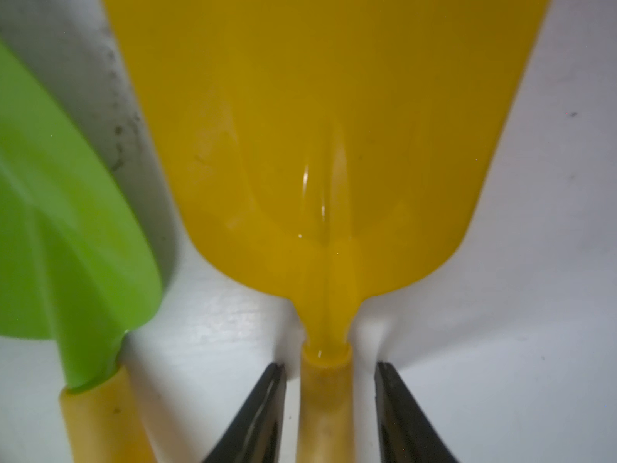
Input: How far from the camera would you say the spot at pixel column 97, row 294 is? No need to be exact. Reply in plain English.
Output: The distance between the lens and the spot at pixel column 97, row 294 is 3in.
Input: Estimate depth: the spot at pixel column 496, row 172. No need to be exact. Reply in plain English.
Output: In camera coordinates, the spot at pixel column 496, row 172 has a depth of 3in.
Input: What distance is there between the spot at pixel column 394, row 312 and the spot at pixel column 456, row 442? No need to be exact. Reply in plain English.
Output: The segment joining the spot at pixel column 394, row 312 and the spot at pixel column 456, row 442 has a length of 3in.
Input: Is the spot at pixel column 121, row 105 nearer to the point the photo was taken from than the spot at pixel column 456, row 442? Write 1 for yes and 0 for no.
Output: 1
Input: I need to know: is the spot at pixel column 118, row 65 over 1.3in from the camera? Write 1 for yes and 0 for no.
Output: 1
